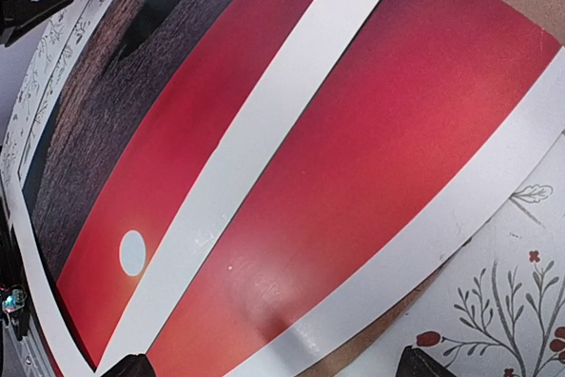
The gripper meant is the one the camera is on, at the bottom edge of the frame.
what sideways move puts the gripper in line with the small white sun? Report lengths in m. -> left by 0.075 m
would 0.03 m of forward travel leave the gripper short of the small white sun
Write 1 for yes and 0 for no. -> 1
